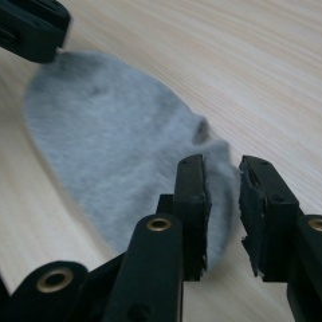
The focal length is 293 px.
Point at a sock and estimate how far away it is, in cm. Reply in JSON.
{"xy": [114, 144], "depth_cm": 17.4}
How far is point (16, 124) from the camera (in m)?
0.203
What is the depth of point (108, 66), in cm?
19.9
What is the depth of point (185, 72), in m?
0.204
